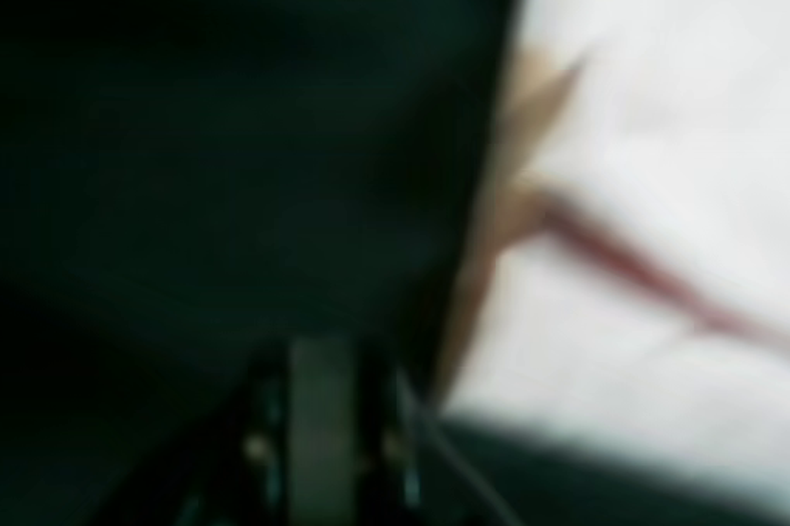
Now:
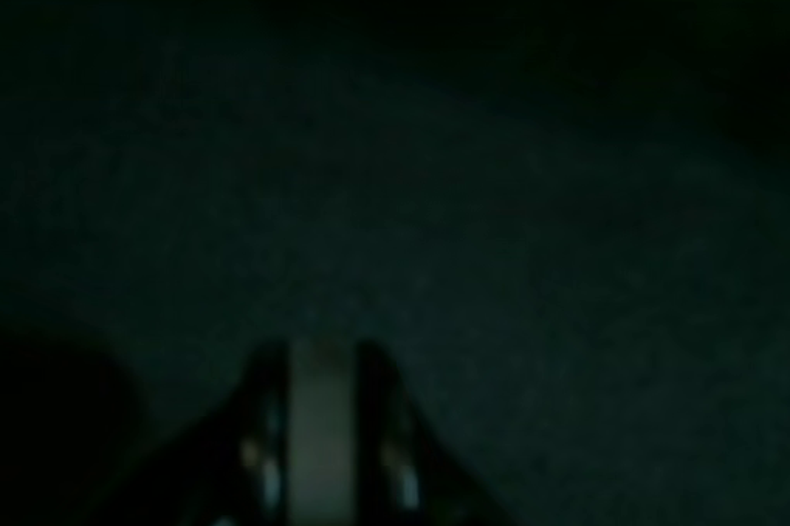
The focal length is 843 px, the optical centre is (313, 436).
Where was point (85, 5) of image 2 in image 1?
out of view
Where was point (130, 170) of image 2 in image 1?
out of view
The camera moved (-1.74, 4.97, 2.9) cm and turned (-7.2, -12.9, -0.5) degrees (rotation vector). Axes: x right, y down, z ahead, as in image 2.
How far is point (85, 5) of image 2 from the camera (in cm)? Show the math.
In image 1: out of view, so can't triangulate
Depth by eye: about 15.9 cm
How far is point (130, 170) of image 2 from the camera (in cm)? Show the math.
In image 1: out of view, so can't triangulate
Depth by eye: about 16.0 cm
